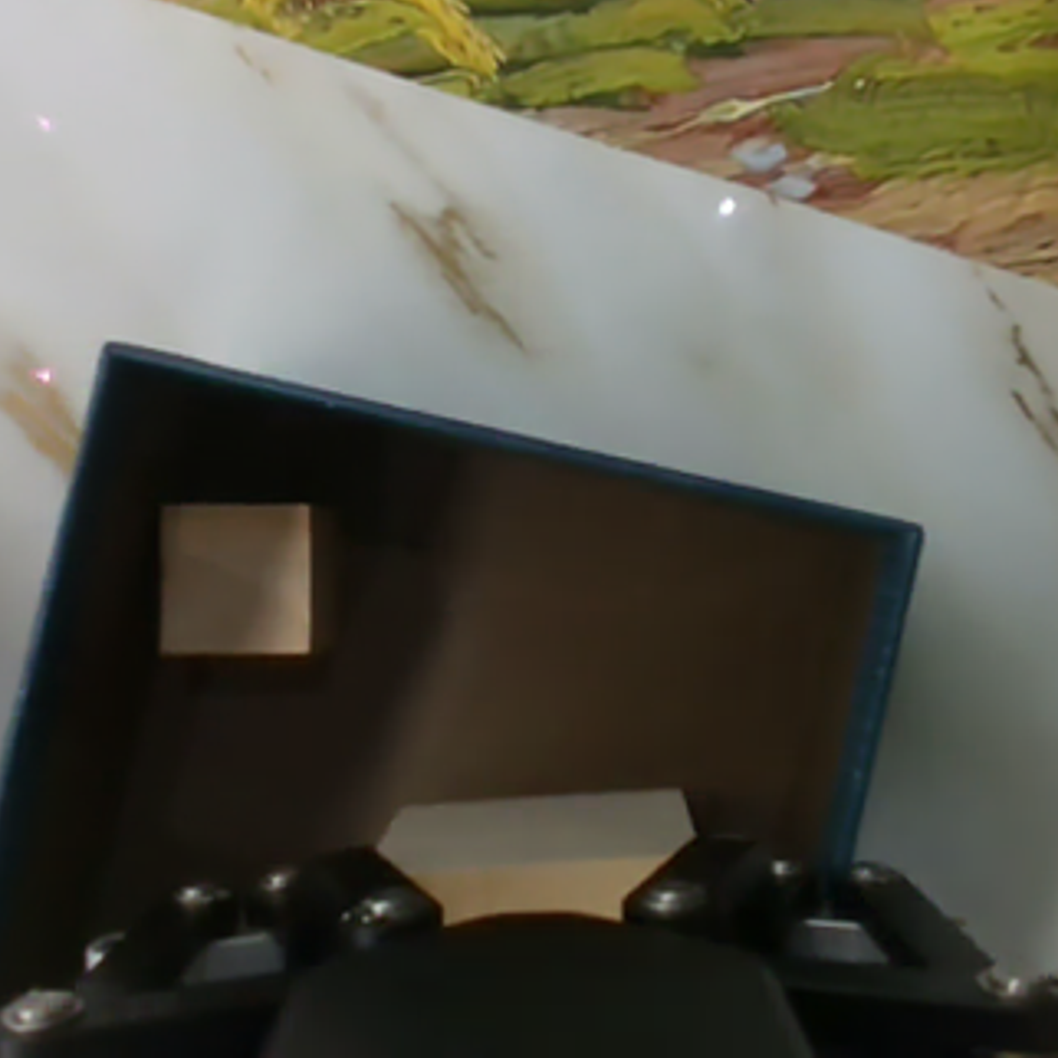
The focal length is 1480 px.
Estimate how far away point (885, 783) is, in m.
0.321
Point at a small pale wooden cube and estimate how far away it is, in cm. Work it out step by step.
Location: (238, 547)
Endpoints: (162, 581), (320, 581)
Apparent size = 320 − 162 = 158 px
True size ≈ 3.2 cm
Depth = focal length × true size / apparent size = 1480 × 3.2 / 158 = 30.0 cm
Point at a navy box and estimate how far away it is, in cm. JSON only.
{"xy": [619, 619], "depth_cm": 32.2}
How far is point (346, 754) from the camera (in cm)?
32.3
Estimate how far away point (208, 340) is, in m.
0.330
